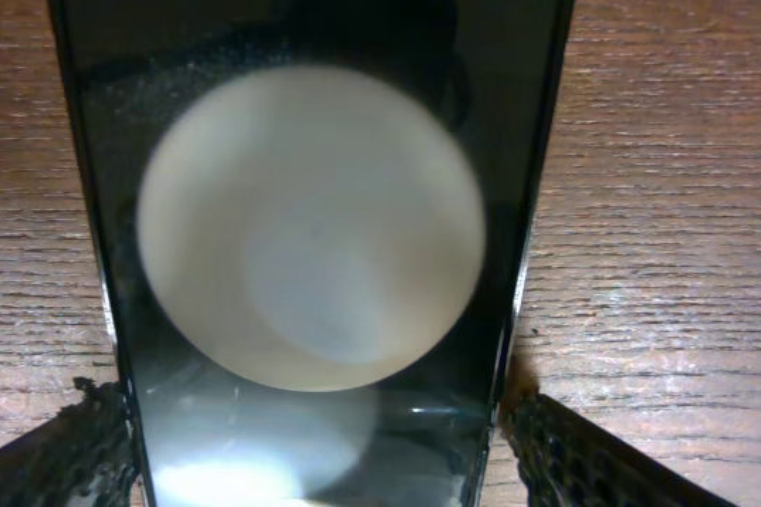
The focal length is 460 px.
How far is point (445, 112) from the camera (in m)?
0.071
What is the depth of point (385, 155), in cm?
7.2
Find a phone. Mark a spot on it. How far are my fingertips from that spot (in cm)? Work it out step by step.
Where the fingertips would meet: at (332, 415), depth ≈ 9.5 cm
Phone: at (246, 443), depth ≈ 9.1 cm
Ahead = object depth - fingertip depth = 9.1 - 9.5 = -0.4 cm
Right of the fingertips ≈ -1.7 cm
Down from the fingertips ≈ 0.4 cm
Total distance = √(ahead² + right² + down²) = √((-0.4)² + (-1.7)² + 0.4²) = 1.8 cm
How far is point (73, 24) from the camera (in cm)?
7.0
